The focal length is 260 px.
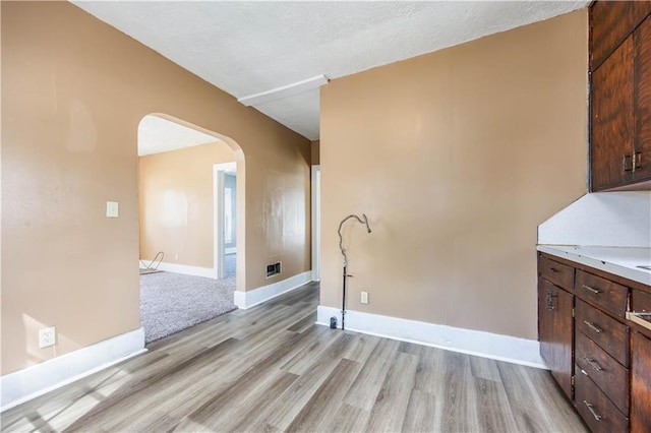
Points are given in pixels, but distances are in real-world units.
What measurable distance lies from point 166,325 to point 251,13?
3.00 m

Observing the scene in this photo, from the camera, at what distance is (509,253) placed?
2082 mm

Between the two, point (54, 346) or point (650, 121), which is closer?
point (650, 121)

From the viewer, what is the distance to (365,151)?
2.63m

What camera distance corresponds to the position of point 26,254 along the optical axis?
5.38 ft

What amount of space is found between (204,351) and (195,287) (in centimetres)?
235

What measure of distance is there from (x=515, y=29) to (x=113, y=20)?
3.15m

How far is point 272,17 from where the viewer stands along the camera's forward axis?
1.92 meters

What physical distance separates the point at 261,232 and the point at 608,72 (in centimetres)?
358

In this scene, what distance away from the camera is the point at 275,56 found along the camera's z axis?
2.39m

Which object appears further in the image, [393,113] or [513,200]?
[393,113]

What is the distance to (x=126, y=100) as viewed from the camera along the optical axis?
215 cm

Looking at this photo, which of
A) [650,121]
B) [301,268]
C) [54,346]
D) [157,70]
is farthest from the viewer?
[301,268]

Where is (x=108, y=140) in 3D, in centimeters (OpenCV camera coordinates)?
(-172, -60, 204)

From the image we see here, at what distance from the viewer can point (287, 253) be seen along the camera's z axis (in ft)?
13.7

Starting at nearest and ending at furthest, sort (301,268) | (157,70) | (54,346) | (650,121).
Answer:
(650,121), (54,346), (157,70), (301,268)

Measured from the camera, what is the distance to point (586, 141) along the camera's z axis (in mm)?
1883

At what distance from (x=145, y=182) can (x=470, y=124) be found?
6.51 meters

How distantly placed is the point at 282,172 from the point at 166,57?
2021 millimetres

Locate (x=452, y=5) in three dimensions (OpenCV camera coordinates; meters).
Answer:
(0.90, -1.49, 1.82)

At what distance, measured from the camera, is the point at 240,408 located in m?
1.56

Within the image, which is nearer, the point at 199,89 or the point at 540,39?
the point at 540,39

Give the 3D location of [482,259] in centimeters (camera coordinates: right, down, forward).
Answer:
(132, 36, 216)
